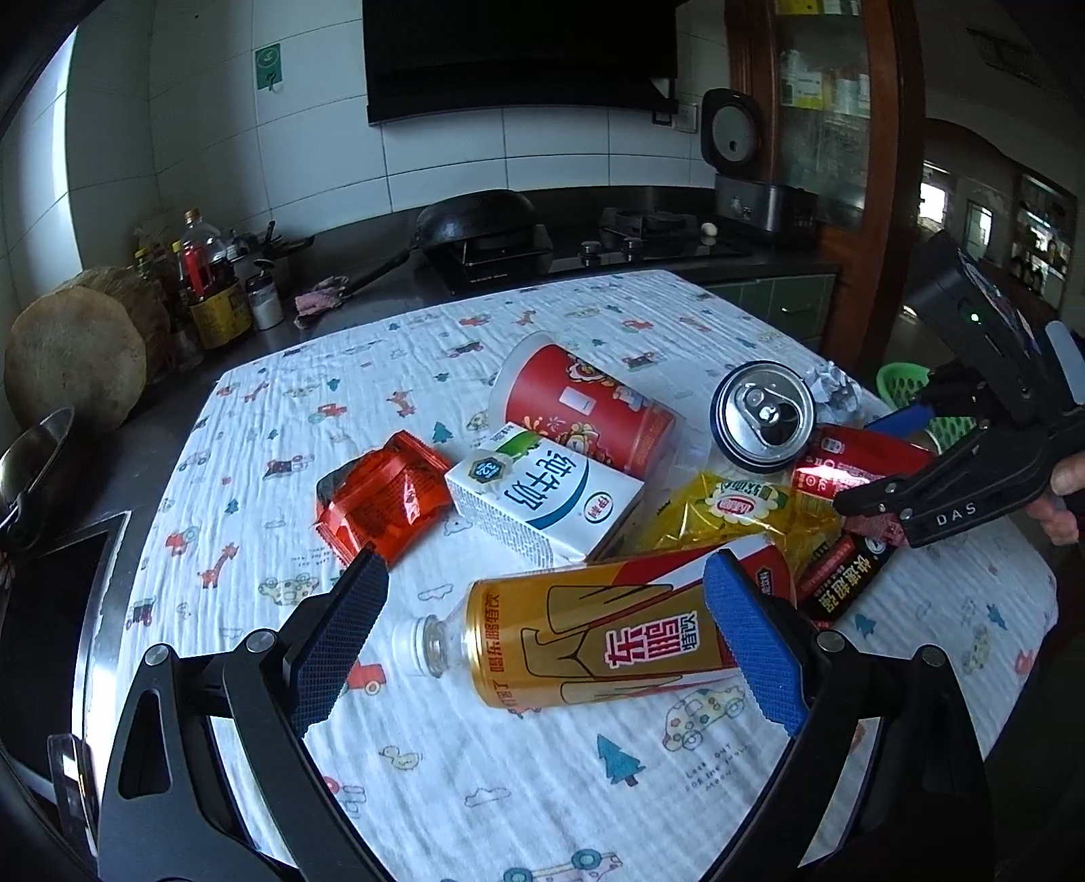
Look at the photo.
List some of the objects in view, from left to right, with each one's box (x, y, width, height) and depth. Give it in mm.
red plastic wrapper: [316, 431, 136, 137], 276 mm
black wok: [342, 189, 196, 110], 800 mm
yellow plastic bottle: [393, 535, 400, 175], 150 mm
white milk carton: [446, 423, 197, 146], 237 mm
red paper cup: [489, 333, 186, 147], 281 mm
yellow plastic wrapper: [633, 472, 207, 104], 208 mm
dark aluminum can: [710, 361, 104, 113], 207 mm
crumpled foil: [804, 361, 61, 66], 261 mm

